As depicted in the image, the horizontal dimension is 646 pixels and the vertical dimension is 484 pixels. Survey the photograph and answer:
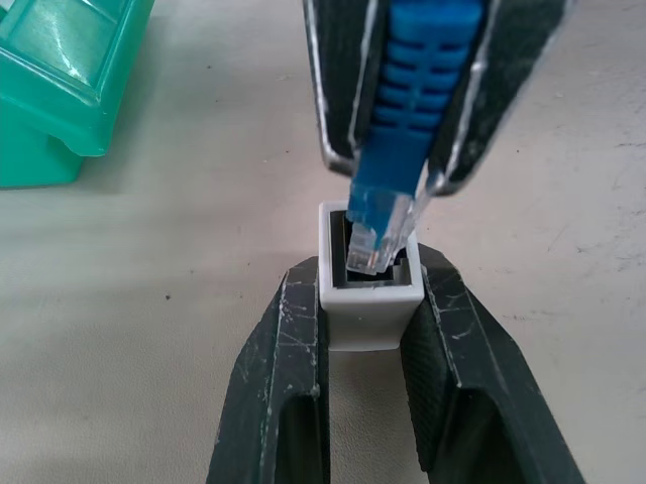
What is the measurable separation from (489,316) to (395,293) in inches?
0.64

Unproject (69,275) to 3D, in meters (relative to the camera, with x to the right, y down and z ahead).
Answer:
(-0.074, 0.010, 0.115)

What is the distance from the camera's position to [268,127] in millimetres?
139

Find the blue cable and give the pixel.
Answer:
(414,101)

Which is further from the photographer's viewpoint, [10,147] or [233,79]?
[233,79]

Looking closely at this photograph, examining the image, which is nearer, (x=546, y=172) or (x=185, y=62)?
(x=546, y=172)

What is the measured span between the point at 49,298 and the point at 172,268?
0.036m

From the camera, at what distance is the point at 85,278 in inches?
4.49

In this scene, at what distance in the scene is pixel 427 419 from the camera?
0.068 metres

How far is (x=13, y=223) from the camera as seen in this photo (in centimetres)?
12.5

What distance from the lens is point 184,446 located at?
0.089 metres

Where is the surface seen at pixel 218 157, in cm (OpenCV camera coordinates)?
(-3.5, -2.9, 13.4)

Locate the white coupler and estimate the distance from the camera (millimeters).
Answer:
(370, 304), 72 millimeters

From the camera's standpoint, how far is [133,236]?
0.120 meters

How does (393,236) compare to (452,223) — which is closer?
(393,236)

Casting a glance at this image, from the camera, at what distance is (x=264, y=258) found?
0.112 meters

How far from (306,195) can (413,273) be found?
58mm

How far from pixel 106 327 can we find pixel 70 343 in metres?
0.010

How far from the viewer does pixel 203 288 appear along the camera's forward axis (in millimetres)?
110
